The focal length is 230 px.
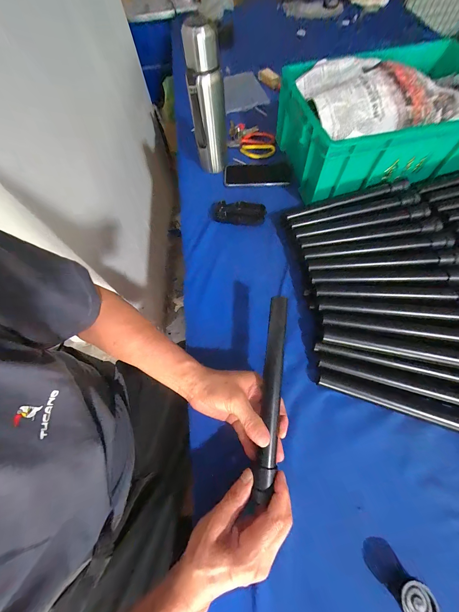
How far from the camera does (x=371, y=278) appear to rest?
388mm

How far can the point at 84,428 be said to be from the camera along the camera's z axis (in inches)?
10.02

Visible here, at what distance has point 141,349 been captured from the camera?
0.322 m

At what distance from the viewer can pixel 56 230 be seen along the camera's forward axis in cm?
53.6

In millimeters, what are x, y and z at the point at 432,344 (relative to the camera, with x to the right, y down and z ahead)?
(298, 56, 333)

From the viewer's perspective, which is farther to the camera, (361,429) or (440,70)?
(440,70)

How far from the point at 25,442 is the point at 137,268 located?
736mm

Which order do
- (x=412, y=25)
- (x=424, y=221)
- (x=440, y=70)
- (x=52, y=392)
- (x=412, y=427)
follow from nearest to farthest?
(x=52, y=392) → (x=412, y=427) → (x=424, y=221) → (x=440, y=70) → (x=412, y=25)

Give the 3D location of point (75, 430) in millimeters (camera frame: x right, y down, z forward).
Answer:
(-162, 131, 239)

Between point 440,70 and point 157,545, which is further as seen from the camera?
point 440,70

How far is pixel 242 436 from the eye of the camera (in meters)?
0.309

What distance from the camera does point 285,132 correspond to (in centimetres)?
58.0

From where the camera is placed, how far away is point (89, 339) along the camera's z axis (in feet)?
1.067

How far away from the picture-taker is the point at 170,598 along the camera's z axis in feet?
0.756

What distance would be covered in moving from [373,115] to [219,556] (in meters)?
0.698

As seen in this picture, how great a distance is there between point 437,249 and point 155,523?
0.667 meters

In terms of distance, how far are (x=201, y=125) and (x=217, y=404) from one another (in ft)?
2.172

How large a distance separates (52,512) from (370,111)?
0.739 metres

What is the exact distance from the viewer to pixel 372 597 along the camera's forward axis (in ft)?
0.864

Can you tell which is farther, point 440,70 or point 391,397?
point 440,70

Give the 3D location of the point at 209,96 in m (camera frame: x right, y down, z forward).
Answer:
(-0.043, -0.456, 0.495)

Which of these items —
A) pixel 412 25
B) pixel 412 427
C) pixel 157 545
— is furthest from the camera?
pixel 412 25

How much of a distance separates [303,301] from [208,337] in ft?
0.589
